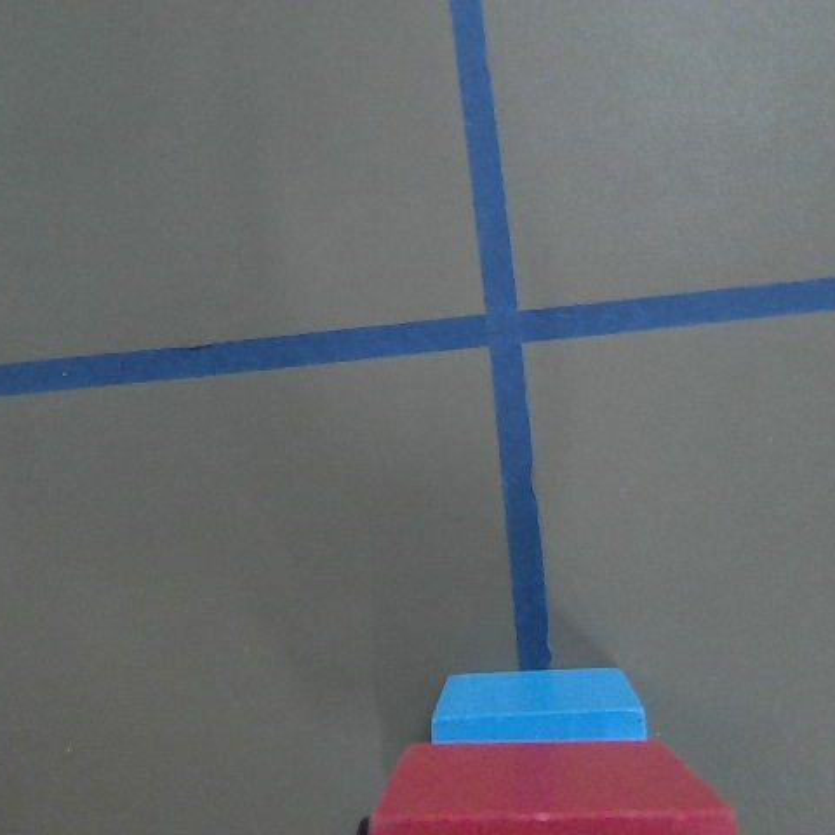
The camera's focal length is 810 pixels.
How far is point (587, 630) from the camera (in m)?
0.235
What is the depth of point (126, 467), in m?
0.247
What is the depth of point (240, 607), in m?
0.241
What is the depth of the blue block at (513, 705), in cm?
19.6
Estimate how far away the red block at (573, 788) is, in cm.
13.6
